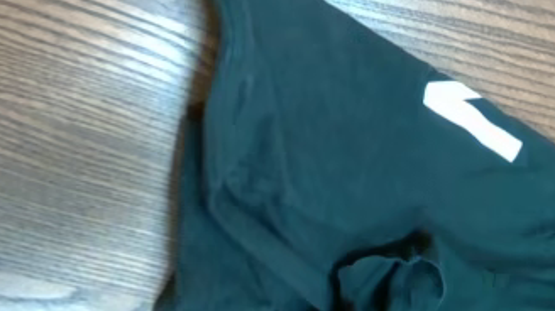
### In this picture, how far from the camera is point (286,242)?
34 centimetres

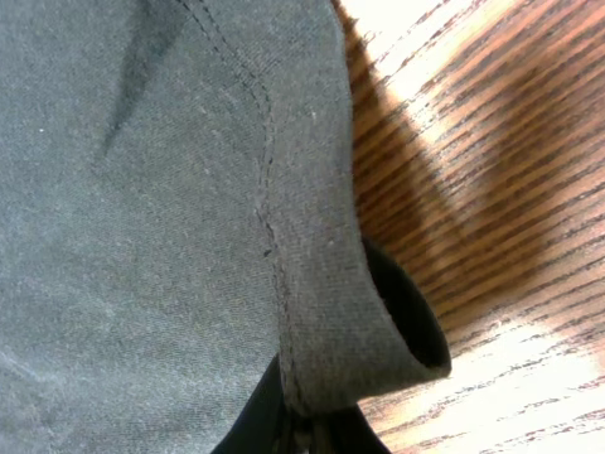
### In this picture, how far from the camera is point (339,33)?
7 centimetres

